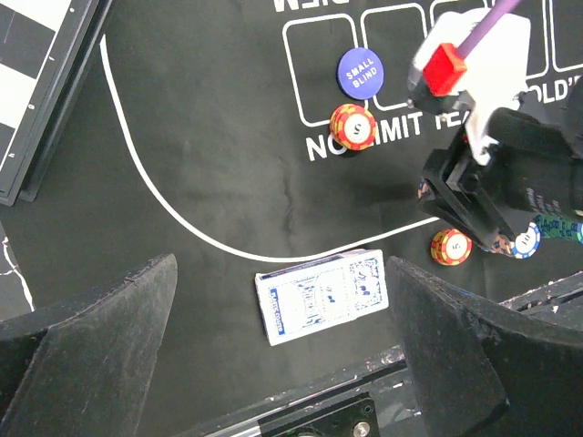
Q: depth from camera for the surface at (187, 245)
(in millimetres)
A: 321 millimetres
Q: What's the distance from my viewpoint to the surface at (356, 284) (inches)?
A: 14.0 inches
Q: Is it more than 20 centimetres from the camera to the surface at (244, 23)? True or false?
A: true
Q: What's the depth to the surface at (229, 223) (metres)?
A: 0.329 metres
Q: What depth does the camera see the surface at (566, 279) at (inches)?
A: 18.4 inches
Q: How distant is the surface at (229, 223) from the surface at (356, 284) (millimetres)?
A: 139 millimetres
